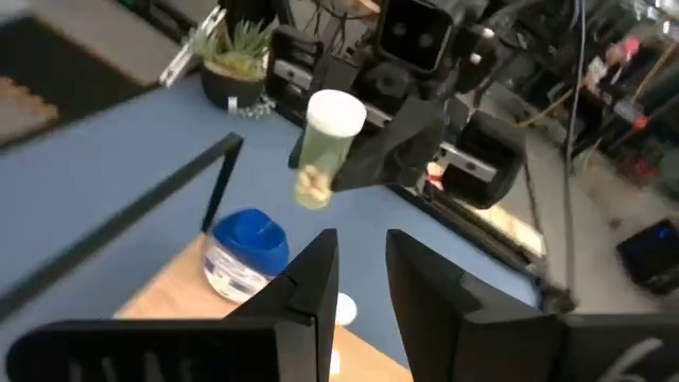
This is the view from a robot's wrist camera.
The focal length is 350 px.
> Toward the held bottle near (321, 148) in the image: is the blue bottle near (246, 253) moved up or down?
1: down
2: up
2: up
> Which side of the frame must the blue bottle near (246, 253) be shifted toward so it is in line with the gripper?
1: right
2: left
1: right
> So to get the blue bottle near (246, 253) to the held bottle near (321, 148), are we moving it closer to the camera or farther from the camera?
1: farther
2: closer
2: closer
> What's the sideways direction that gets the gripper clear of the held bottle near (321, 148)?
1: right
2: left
1: right
